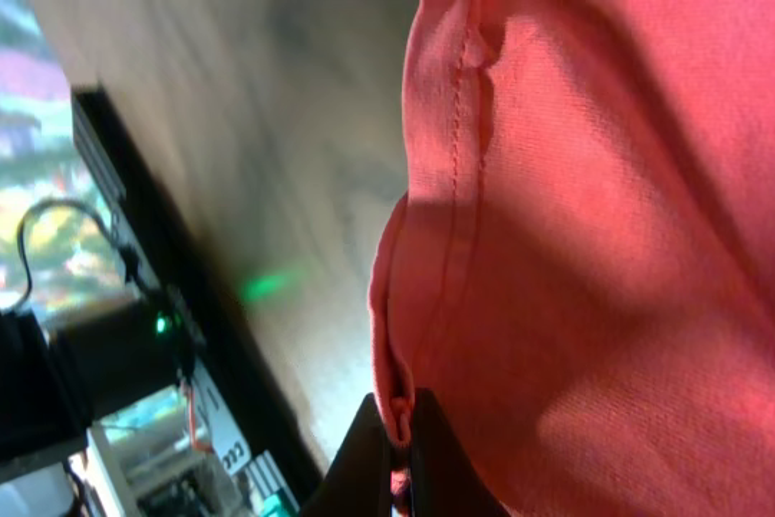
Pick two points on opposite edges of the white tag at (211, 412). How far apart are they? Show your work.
Physical span ≈ 6.5 cm
Endpoints: (192, 377), (242, 468)
Span in the image = √((242 - 192)² + (468 - 377)²) = 104 px
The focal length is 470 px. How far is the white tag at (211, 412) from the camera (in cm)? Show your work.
Depth = focal length × physical span / span in the image = 470 × 6.5 / 104 = 29.4 cm
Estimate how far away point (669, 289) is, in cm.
10.2
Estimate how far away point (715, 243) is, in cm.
9.4
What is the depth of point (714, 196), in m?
0.093
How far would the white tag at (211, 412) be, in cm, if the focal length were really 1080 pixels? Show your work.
Depth = focal length × physical span / span in the image = 1080 × 6.5 / 104 = 67.5 cm
